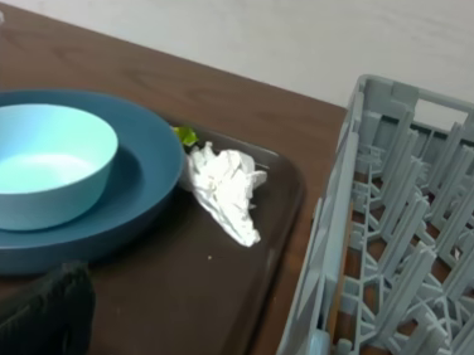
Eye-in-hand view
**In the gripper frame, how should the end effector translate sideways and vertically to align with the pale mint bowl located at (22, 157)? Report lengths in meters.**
Shift 0.22m left and 0.08m down.

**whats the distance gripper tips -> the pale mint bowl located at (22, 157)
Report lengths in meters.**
The gap is 0.33m.

